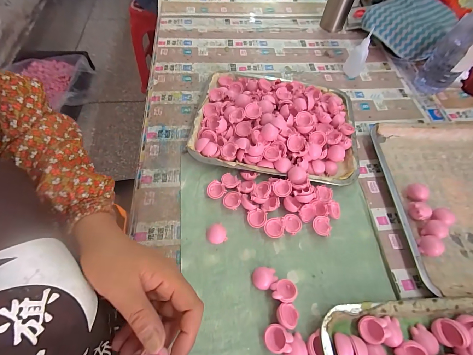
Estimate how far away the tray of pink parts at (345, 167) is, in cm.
44.8
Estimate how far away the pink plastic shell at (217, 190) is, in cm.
38.7
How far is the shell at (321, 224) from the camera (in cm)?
36.9
